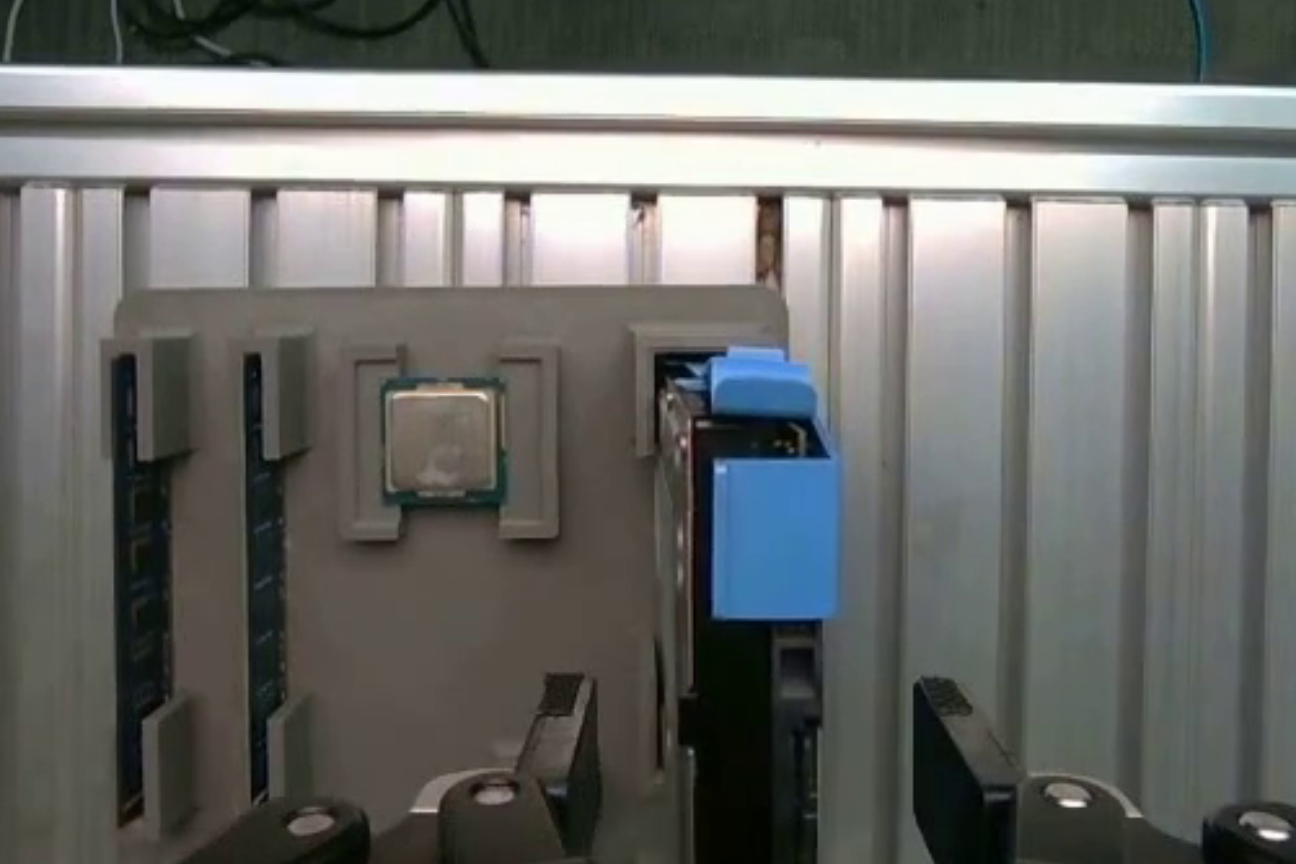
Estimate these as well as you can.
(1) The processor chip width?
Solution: About 0.035 m.
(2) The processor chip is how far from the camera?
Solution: About 0.303 m.
